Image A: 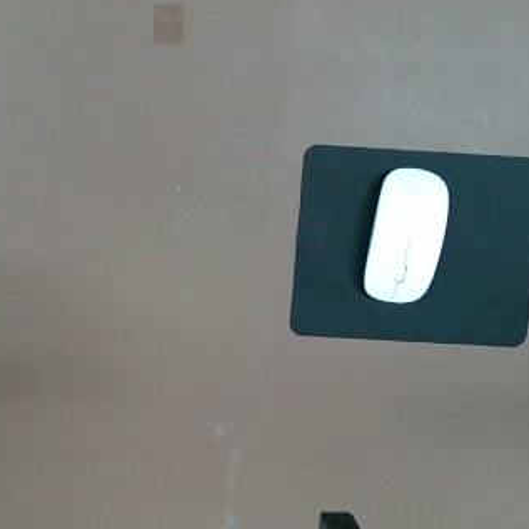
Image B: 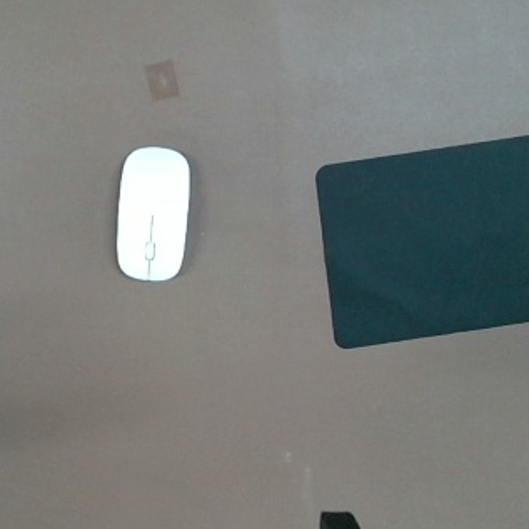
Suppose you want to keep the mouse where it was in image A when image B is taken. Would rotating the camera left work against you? no
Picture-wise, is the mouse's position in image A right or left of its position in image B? right
